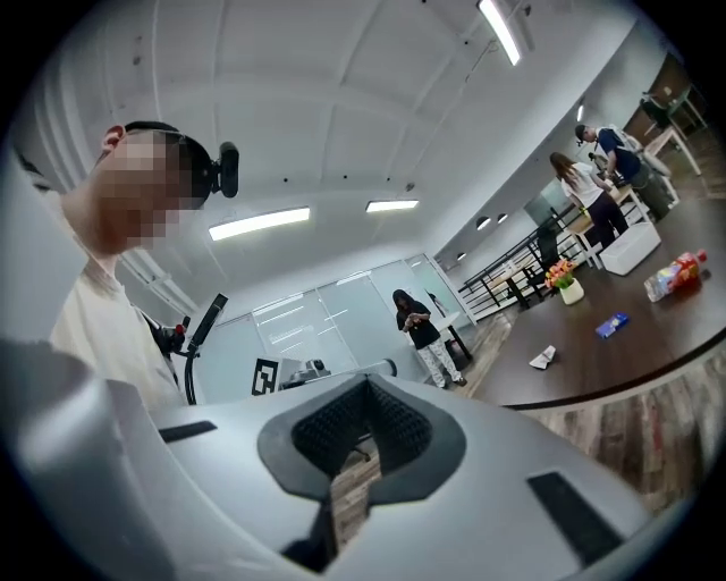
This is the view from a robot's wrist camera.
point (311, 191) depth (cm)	266.5
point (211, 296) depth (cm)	235.7
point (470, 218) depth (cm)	349.1
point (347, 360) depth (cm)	257.2
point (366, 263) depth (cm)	370.6
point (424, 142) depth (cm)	271.3
